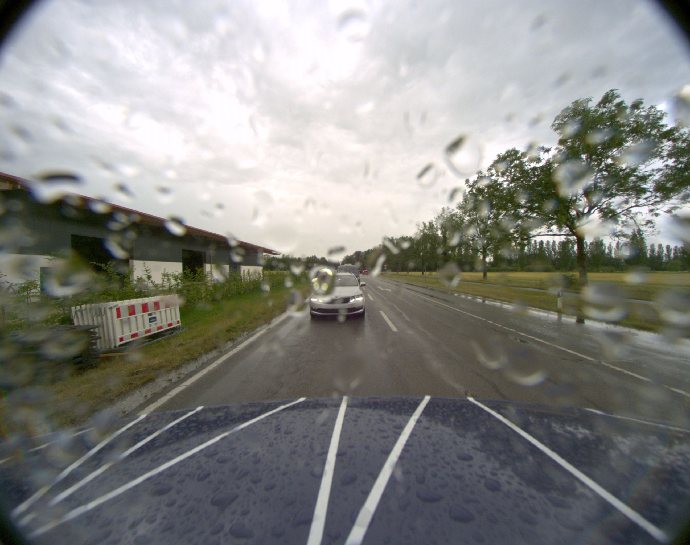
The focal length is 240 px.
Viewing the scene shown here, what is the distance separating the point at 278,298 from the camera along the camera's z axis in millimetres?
15147

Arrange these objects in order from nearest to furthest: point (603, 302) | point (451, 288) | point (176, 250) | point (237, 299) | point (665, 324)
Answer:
1. point (665, 324)
2. point (603, 302)
3. point (237, 299)
4. point (451, 288)
5. point (176, 250)

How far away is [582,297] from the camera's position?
39.0 feet

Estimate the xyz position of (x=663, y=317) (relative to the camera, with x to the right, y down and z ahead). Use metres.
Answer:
(9.96, 1.31, 7.61)

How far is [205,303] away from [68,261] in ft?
63.0

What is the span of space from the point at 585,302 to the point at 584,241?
11.1 metres

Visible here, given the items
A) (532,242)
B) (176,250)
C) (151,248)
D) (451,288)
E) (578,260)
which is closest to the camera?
(451,288)

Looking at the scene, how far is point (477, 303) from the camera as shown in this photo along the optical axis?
392 inches

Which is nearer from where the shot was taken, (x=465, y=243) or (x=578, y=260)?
(x=578, y=260)

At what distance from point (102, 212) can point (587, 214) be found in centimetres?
4144

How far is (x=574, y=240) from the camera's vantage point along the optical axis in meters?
21.4

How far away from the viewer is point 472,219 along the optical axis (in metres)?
34.9

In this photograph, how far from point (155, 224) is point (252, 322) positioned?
2813 cm

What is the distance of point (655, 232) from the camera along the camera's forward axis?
55.0ft

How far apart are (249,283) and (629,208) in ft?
91.6

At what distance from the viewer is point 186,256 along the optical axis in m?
68.8

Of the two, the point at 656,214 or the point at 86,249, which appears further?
the point at 86,249

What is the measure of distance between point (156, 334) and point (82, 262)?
1796 inches

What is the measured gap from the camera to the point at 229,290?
1506 centimetres

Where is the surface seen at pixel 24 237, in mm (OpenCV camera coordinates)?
(-23547, -2739, 17730)

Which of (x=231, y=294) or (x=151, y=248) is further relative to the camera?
(x=151, y=248)

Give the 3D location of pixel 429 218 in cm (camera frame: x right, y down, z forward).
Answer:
(1524, -1039, 4463)

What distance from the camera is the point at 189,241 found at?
119 ft
